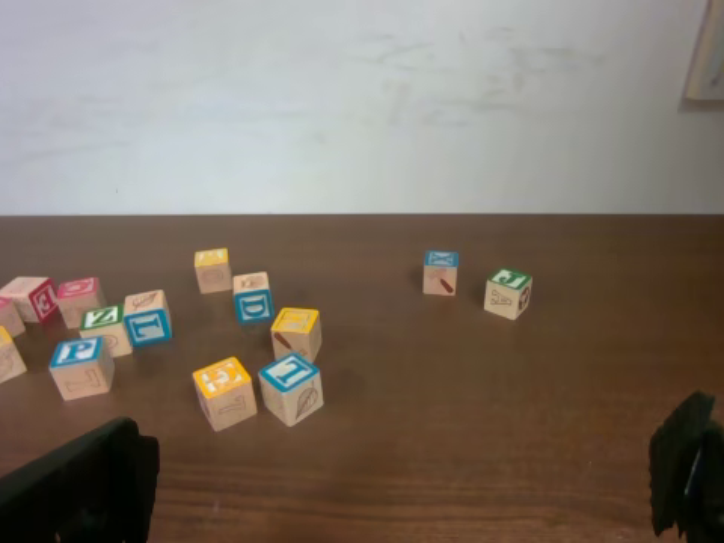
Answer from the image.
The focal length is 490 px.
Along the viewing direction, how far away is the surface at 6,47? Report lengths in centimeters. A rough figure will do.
Estimated at 56 centimeters.
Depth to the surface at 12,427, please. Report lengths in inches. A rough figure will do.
13 inches or so.
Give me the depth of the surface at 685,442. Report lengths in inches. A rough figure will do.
It's about 3 inches away.
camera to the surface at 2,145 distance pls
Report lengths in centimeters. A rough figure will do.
I'd estimate 62 centimeters.
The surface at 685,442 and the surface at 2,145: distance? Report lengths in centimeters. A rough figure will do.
They're about 76 centimeters apart.
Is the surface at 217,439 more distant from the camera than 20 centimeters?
yes
